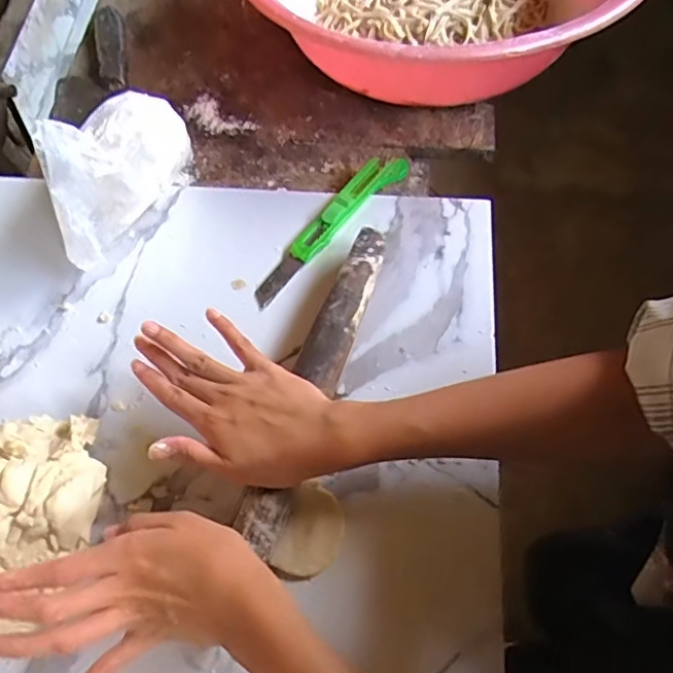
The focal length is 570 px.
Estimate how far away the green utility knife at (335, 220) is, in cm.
51.6
